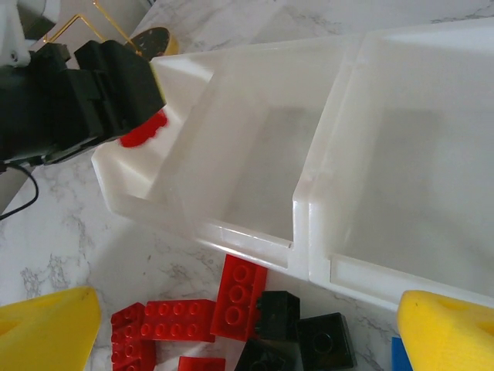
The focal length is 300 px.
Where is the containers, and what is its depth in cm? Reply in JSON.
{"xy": [309, 225], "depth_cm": 18.9}
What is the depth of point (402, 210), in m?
0.230
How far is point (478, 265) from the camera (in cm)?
19.4
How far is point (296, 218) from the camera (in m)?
0.192
